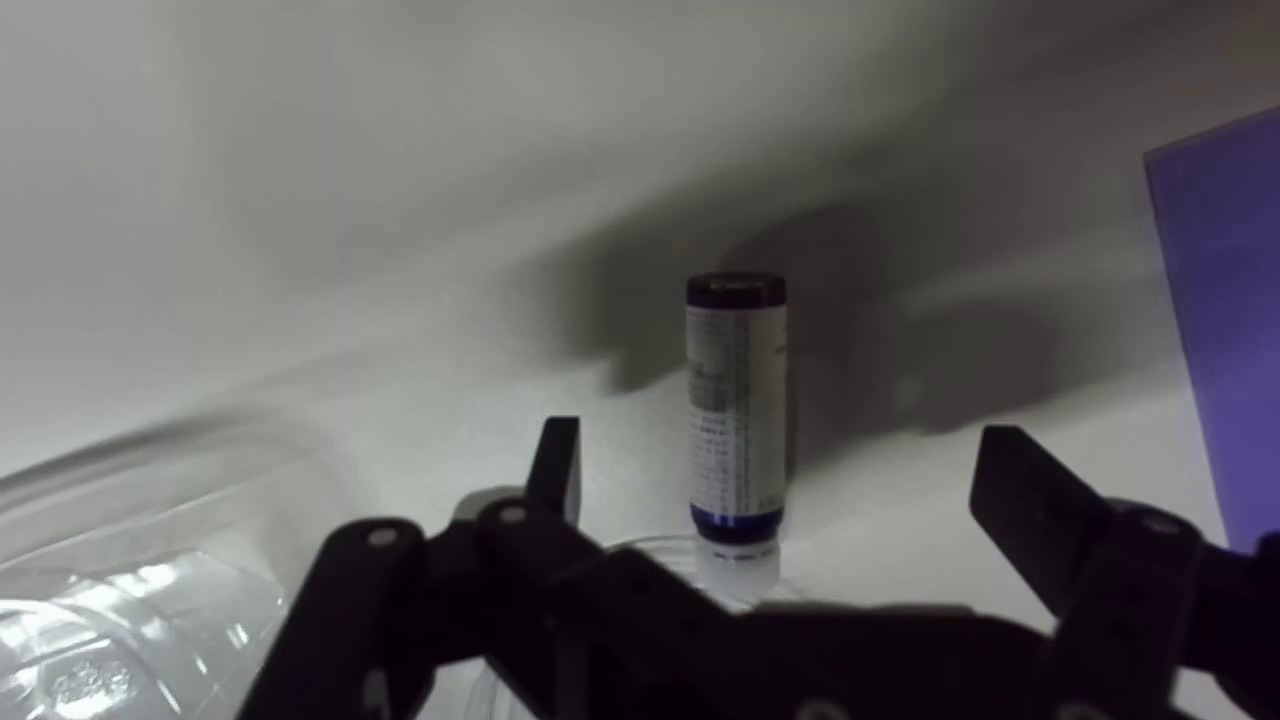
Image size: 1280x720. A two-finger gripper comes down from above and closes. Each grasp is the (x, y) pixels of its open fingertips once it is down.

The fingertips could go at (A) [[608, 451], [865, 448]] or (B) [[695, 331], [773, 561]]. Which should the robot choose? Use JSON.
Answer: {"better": "A", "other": "too_narrow"}

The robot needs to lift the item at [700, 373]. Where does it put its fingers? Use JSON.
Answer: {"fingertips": [[645, 442], [825, 444]]}

